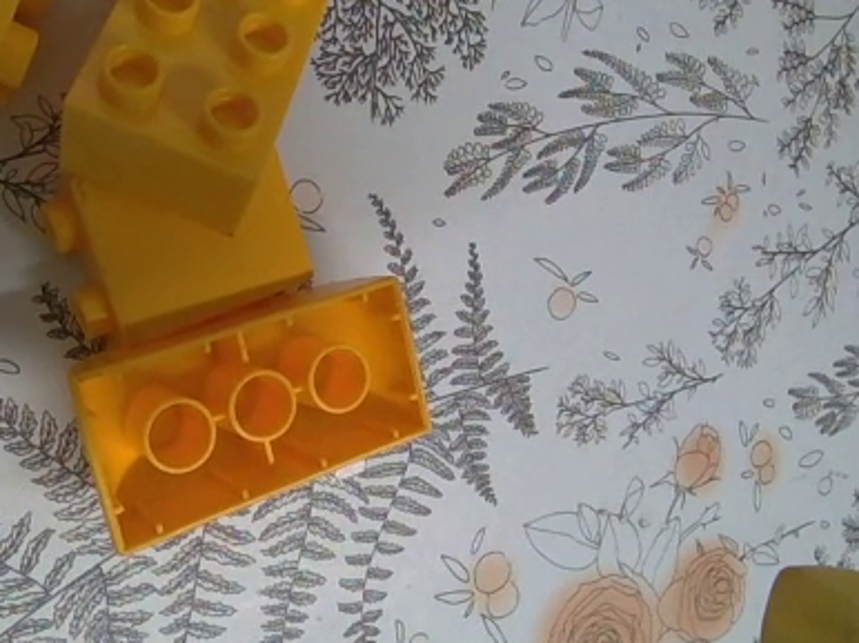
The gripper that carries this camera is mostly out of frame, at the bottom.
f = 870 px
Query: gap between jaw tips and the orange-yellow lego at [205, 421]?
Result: about 6.2cm
